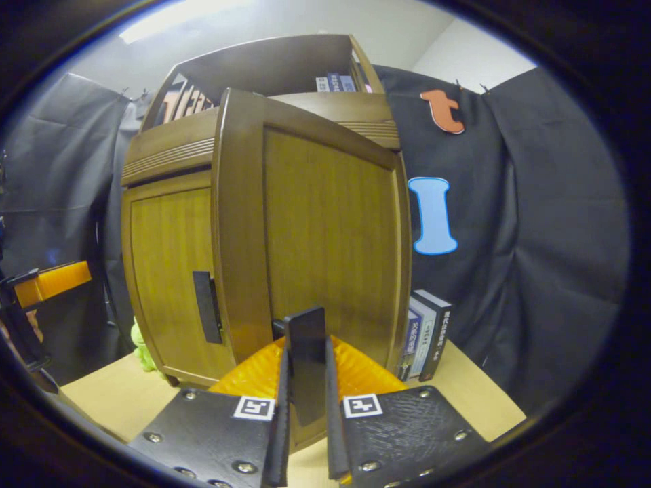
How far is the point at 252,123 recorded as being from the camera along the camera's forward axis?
146 mm

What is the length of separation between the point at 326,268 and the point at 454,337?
797mm

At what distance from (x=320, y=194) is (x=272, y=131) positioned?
82 millimetres

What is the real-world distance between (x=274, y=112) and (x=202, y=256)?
0.820 ft

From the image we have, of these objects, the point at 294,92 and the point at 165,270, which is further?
the point at 294,92

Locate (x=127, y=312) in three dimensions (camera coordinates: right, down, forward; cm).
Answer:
(-65.3, 25.8, 45.8)

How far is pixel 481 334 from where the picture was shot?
0.667m

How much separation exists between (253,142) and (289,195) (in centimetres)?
6.0

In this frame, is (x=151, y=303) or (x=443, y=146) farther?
(x=443, y=146)

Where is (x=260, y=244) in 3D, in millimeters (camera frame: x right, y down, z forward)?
(-50, 0, 159)

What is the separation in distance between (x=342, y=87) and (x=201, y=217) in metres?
0.550

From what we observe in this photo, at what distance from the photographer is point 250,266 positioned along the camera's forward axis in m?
0.153

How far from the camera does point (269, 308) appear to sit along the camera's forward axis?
6.55 inches

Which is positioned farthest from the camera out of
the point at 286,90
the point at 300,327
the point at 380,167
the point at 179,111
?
the point at 286,90

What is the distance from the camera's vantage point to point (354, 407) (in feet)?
0.202

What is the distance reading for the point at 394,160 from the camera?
0.289 m

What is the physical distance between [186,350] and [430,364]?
560 mm

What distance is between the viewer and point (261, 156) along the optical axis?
0.156 metres

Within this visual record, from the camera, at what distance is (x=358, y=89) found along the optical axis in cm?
45.6

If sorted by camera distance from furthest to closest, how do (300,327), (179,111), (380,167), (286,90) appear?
(286,90) > (179,111) > (380,167) > (300,327)

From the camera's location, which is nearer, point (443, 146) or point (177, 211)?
point (177, 211)

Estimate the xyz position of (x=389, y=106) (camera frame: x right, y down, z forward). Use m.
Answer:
(0.111, -0.255, 0.280)

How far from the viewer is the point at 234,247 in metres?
0.144
